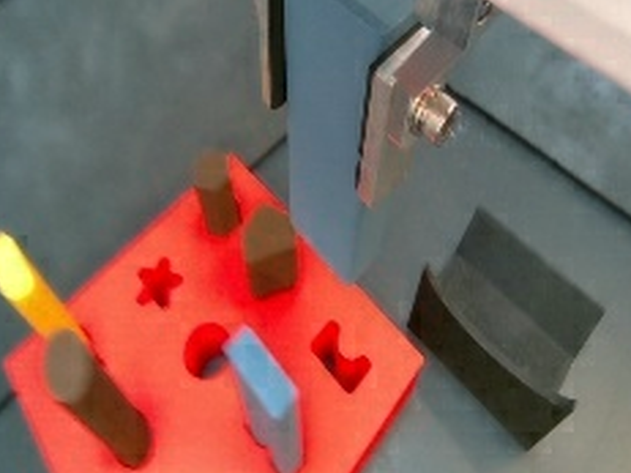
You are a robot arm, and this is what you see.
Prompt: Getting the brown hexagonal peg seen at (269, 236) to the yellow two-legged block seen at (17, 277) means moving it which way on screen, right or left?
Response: Left

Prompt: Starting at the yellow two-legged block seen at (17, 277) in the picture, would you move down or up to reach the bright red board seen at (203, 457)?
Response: Down

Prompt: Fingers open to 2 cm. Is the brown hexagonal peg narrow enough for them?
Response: No

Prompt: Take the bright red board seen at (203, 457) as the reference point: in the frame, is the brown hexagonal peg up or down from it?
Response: Up

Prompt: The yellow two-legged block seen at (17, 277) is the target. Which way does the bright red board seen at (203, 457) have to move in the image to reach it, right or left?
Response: Left

